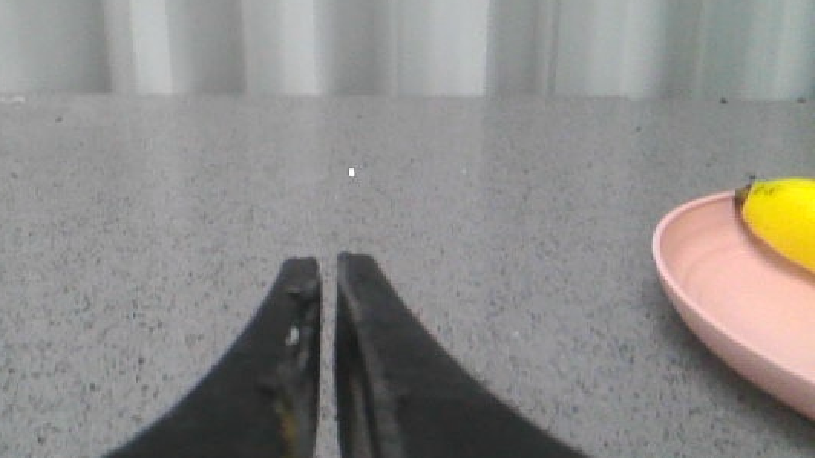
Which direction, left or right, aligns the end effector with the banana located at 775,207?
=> Right
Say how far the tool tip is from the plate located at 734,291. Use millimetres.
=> 288mm
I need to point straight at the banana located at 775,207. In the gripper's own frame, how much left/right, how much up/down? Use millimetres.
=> Right by 208mm, down by 82mm
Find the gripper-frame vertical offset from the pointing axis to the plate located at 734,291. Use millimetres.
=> Down by 113mm
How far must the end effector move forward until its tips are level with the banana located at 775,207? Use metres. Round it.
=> 0.21m
